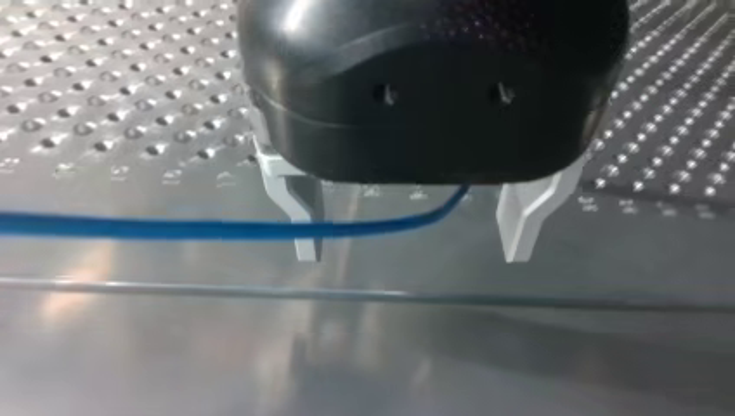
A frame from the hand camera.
Compute the depth of the point at [149, 25] in camera coordinates. 28.3cm
What's the distance from my viewpoint to the point at [266, 309]? 17.4cm
How far away does the point at [649, 297] sit from the point where this was shot? 20.6cm
